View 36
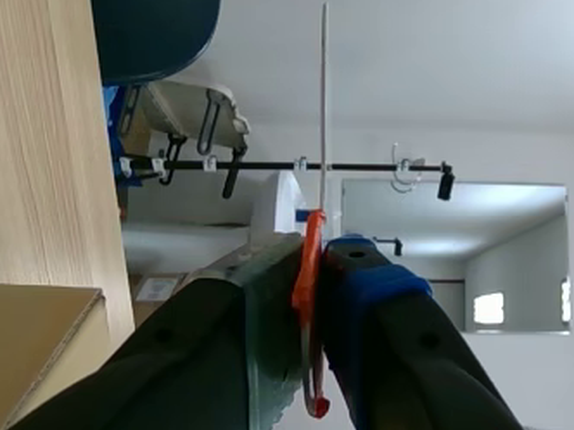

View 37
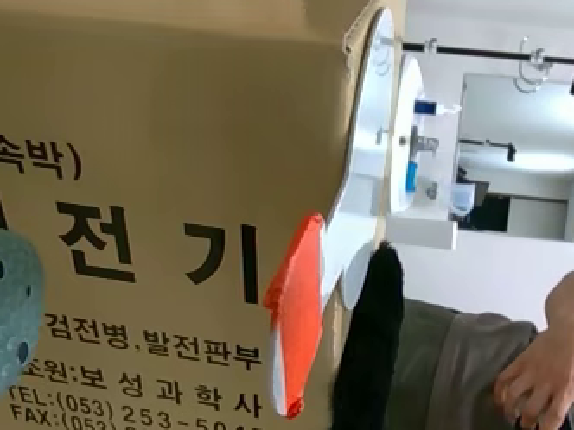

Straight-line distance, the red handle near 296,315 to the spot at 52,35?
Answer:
0.07 meters.
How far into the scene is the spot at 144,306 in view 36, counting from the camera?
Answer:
2.13 meters.
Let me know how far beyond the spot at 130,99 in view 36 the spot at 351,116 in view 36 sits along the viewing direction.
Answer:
0.40 meters.
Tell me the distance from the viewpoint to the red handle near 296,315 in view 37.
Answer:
0.09 meters.
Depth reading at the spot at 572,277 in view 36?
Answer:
2.43 meters.
